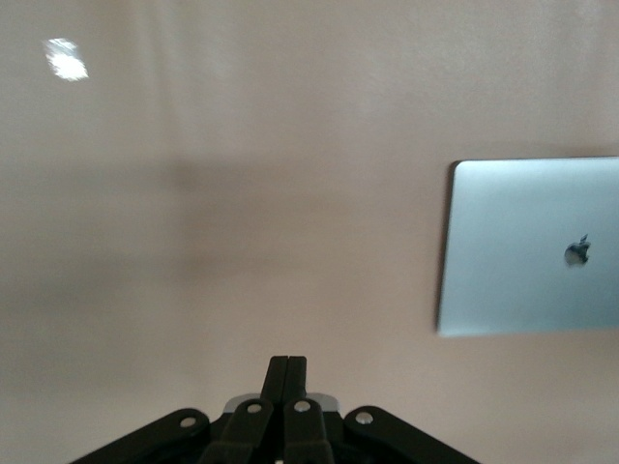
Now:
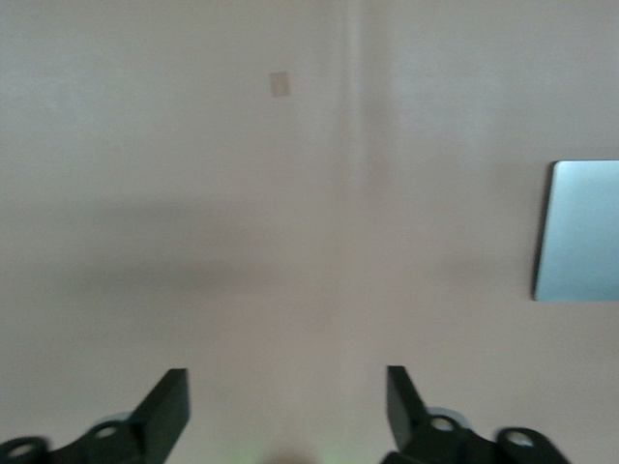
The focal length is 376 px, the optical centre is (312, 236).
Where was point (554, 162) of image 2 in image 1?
[455, 163]
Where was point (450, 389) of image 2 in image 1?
hidden
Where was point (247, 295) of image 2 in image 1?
[69, 334]
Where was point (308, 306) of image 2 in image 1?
[150, 346]
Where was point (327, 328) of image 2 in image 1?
[179, 370]
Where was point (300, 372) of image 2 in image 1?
hidden
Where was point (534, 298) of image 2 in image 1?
[437, 330]
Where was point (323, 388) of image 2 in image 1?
hidden
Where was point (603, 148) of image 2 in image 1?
[518, 143]
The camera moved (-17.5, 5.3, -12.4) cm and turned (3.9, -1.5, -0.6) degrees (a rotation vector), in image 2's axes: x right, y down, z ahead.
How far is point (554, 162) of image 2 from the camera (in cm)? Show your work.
Same point in image 1: (455, 163)
Lens distortion: small
Without the rotation = (455, 163) rotated by (-3.9, 1.5, 0.6) degrees = (465, 190)
Disparity in x = 465 - 554 = -89 px
Pixels from centre = 465 - 312 = 153 px
Depth = (focal length × move right - pixels from centre × move ahead) / disparity = (376 × (-17.5) - 153 × (-12.4)) / (-89) = (-6580 - (-1897.2)) / (-89) = -4682.8 / (-89) = 52.6 cm
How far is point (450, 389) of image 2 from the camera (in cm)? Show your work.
Same point in image 1: hidden, so can't triangulate
Estimated depth ≈ 60.5 cm
